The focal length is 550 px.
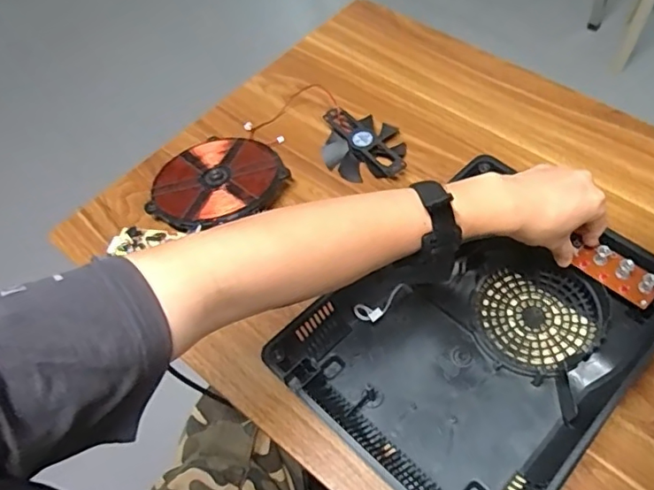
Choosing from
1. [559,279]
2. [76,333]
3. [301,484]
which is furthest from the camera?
[301,484]

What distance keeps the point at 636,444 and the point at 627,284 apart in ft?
0.50

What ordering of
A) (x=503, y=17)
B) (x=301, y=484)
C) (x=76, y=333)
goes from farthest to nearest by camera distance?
(x=503, y=17) → (x=301, y=484) → (x=76, y=333)

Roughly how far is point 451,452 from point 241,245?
0.896 ft

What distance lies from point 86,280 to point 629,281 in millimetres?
471

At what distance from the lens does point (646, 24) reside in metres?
1.77

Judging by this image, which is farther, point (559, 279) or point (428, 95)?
point (428, 95)

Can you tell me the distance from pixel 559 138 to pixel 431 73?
211mm

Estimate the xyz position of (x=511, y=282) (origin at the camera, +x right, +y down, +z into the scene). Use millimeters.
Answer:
(197, 40, 564)

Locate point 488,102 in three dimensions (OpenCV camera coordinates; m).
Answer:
(0.222, -0.196, 0.743)

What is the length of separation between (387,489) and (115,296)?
29.9 cm

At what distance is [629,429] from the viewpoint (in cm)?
48.2

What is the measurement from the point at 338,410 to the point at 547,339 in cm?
22.0

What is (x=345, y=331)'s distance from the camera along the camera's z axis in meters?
0.56

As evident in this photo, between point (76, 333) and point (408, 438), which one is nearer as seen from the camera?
point (76, 333)

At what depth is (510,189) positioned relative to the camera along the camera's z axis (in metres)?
0.45

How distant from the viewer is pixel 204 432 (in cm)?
72.8

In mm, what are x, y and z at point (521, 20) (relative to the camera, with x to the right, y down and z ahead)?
(783, -898, 2171)

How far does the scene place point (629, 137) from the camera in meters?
0.68

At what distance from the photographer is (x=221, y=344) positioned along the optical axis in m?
0.59

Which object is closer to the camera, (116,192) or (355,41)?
(116,192)

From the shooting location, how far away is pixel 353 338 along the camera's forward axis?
21.87 inches

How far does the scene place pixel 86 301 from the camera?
1.095 feet
